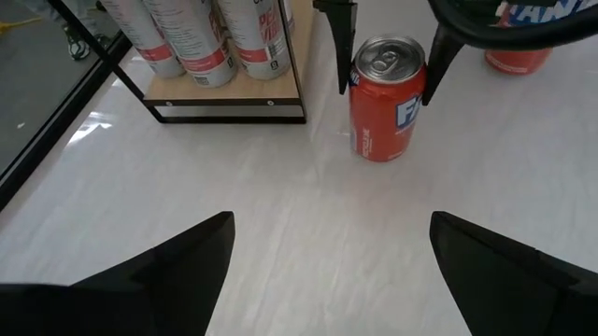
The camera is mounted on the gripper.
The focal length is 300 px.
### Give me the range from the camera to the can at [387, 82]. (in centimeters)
21.9

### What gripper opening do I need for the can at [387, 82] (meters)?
0.055

